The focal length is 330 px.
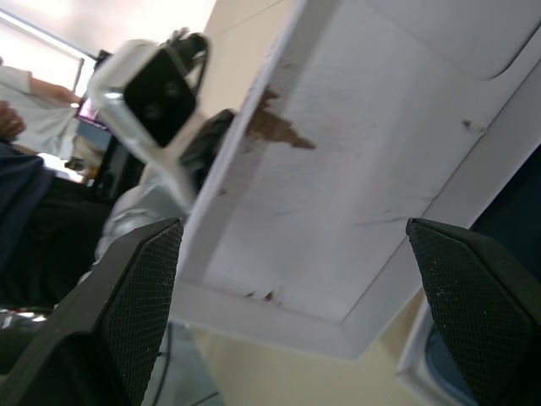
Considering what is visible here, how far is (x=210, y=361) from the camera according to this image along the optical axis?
332 mm

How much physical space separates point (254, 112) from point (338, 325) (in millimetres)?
135

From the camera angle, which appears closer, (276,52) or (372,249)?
(276,52)

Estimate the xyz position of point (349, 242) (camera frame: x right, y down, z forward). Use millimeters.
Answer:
(42, 20, 169)

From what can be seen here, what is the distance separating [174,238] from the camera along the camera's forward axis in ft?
0.307

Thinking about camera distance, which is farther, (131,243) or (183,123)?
(183,123)

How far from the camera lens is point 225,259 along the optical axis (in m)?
0.161

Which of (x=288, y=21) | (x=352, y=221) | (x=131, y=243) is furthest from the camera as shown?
(x=352, y=221)

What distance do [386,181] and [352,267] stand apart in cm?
5.1

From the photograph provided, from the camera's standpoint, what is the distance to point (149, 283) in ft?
0.242

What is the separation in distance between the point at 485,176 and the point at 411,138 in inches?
1.49

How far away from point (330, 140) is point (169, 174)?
0.096 m

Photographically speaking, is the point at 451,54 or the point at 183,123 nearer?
the point at 451,54

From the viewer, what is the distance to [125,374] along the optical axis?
0.203 ft

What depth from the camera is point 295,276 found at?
17.4 centimetres

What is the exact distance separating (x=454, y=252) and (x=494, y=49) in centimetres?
10.1

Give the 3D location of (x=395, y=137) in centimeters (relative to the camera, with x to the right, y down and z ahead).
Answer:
(5.6, -2.9, 14.5)

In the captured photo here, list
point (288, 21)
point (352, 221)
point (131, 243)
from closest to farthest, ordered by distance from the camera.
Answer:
1. point (131, 243)
2. point (288, 21)
3. point (352, 221)

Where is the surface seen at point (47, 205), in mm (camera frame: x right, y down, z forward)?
(-603, 6, 913)

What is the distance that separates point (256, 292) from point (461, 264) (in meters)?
0.115

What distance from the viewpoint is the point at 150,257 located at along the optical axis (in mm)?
75

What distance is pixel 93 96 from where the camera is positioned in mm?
155

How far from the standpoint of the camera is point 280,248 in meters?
0.164
